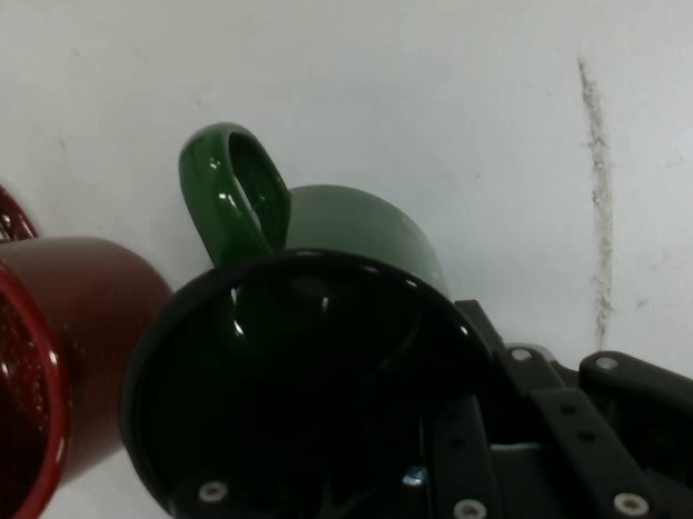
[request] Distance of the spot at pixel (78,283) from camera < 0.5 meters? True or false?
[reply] true
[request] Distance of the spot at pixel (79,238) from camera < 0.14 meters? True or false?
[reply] false
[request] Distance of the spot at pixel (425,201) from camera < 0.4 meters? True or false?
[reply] true
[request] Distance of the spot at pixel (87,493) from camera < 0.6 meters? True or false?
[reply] true
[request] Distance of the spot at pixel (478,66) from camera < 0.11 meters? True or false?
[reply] false
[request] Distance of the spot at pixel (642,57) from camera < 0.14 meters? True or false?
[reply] false
